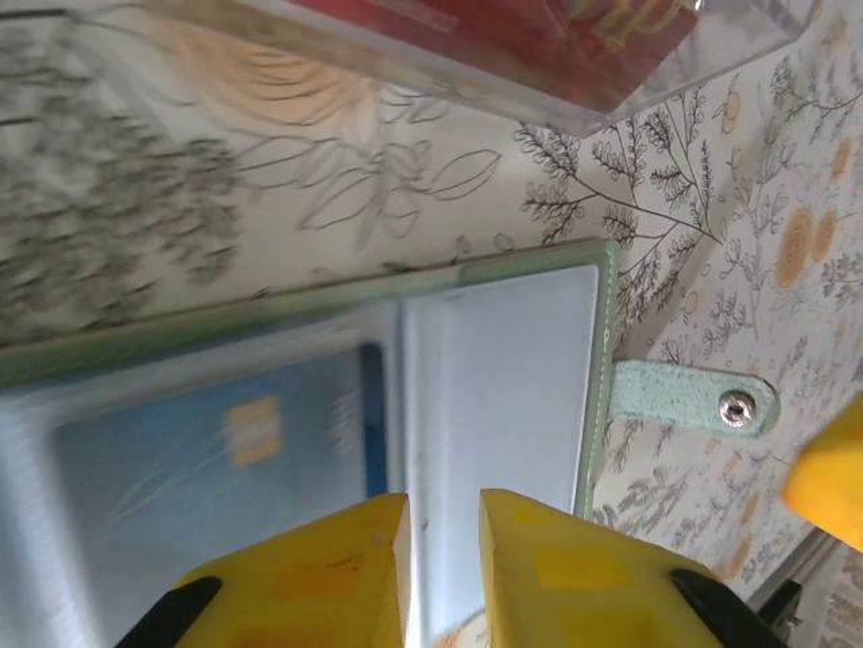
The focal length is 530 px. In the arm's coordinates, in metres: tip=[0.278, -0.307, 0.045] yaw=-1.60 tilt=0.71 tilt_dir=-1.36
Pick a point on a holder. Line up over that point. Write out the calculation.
Holder: pixel (499, 365)
Going straight down, the gripper lands at: (383, 470)
Offset right in the picture ≈ 0.035 m
Offset up in the picture ≈ 0.014 m
Picture right, in the arm's axes = (cos(yaw), sin(yaw)) = (cos(-1.60), sin(-1.60)) = (-0.029, -1.000)
Picture up, in the arm's axes = (-sin(yaw), cos(yaw)) = (1.000, -0.029)
Move = offset right × picture right + offset up × picture up = 0.035 × (-0.029, -1.000) + 0.014 × (1.000, -0.029) = (0.013, -0.035) m
New position = tip + move = (0.278, -0.307) + (0.013, -0.035) = (0.291, -0.342) m
Length of the move = √(0.013² + (-0.035)²) = 0.037 m
Already lined up (within 0.02 m)? 0.037 ≥ 0.02, so no
